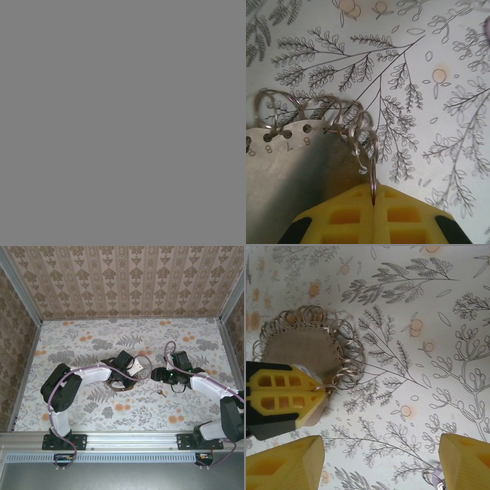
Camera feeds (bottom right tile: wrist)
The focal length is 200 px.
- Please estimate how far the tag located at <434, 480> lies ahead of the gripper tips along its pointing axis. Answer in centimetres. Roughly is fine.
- Close to 3 cm.
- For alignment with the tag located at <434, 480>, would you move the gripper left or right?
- My answer: right.
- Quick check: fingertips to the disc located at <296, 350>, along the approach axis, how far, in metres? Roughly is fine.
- Approx. 0.16 m.
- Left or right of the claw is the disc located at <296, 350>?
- From what I can see, left.
